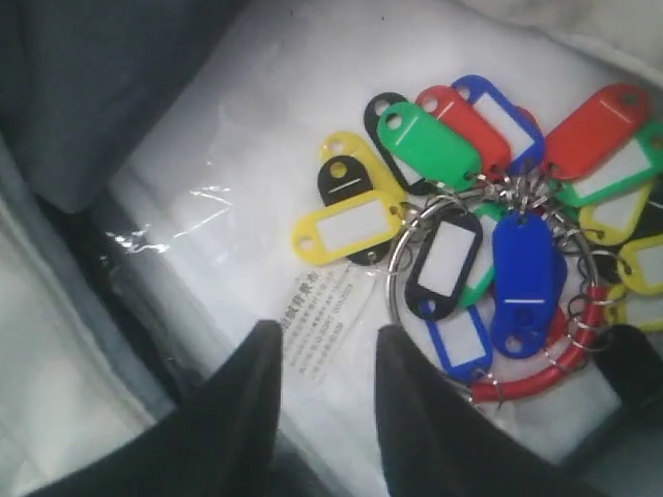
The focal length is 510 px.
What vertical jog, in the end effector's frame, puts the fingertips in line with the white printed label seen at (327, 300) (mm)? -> down by 34 mm
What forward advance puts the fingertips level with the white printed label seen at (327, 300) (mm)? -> about 93 mm
